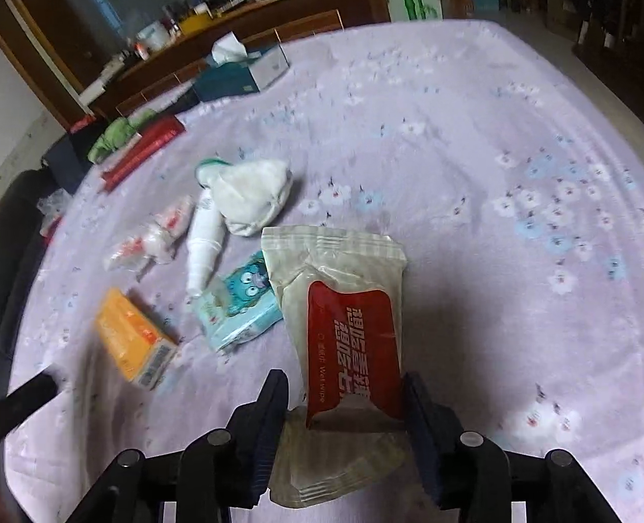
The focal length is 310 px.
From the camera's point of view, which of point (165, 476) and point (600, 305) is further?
point (600, 305)

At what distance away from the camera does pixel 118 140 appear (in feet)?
1.70

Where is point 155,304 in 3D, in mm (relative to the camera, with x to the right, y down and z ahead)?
(-152, 35, 254)

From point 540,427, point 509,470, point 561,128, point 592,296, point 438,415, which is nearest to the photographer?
point 509,470

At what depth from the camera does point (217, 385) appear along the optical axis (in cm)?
19.2

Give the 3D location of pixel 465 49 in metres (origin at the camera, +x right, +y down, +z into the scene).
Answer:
(0.207, -0.330, 0.358)

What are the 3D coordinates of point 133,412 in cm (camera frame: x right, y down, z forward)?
(-15.8, 11.7, 20.0)

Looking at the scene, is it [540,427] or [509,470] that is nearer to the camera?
[509,470]

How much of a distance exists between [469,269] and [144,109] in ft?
2.59

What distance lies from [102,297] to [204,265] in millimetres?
170

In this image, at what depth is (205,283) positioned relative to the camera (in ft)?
0.77

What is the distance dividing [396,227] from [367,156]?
0.09 m

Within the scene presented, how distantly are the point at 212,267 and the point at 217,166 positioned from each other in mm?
93

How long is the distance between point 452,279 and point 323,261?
9.1 centimetres

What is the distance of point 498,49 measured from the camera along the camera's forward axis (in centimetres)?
34.2

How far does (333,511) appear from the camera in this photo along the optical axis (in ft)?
0.42

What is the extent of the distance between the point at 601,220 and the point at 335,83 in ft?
1.14

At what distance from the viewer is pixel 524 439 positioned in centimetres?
11.9

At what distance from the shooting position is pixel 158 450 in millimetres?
177

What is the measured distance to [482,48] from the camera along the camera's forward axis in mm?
354

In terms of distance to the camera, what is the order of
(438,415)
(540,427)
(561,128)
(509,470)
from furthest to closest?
(561,128)
(540,427)
(438,415)
(509,470)

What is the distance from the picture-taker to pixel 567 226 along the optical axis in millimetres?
174

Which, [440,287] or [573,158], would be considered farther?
[573,158]
